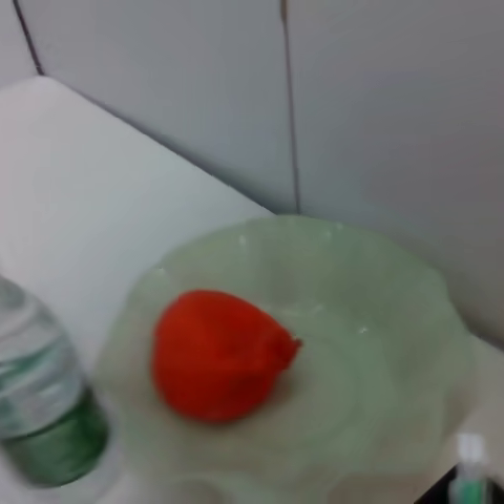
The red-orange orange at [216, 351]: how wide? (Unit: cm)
8.0 centimeters

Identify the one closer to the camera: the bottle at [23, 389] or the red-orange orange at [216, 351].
The bottle

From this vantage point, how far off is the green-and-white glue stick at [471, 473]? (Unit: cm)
25.9 centimeters

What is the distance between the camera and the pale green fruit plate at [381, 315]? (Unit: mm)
434 millimeters

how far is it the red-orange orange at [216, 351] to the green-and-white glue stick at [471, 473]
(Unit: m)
0.160 meters

